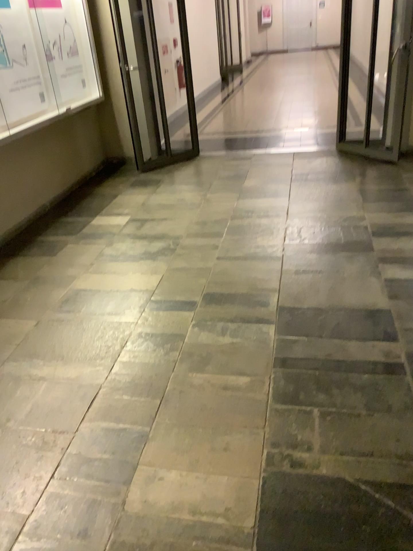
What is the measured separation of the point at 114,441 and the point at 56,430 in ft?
0.87

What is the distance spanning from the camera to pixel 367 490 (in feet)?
4.94

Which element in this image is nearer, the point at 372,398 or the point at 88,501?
the point at 88,501

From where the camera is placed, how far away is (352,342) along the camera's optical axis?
7.17 ft

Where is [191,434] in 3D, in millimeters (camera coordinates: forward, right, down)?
(1789, -55, 646)

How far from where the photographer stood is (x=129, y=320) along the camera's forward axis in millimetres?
2545

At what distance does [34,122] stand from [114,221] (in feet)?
3.60

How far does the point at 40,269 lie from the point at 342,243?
2119mm

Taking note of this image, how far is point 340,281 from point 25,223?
2.67 metres

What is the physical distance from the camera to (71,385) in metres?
2.12

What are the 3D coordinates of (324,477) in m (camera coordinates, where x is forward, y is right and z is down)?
(1.57, 0.41, 0.71)

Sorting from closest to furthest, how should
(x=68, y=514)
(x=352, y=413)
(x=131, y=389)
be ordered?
(x=68, y=514), (x=352, y=413), (x=131, y=389)

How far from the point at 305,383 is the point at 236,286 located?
35.7 inches

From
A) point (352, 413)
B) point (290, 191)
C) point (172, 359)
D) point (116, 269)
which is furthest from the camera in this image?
point (290, 191)

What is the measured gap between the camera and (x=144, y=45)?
4.71 meters

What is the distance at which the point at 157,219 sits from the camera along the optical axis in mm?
3850

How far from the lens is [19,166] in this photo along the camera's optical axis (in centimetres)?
381

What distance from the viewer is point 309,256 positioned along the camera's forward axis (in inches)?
119

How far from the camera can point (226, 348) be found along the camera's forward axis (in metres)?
2.25

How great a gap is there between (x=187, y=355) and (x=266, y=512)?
0.88m

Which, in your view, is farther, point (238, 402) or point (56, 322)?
point (56, 322)

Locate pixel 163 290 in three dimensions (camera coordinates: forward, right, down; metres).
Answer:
(2.81, -0.26, 0.13)

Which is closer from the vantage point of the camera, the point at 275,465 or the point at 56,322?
the point at 275,465
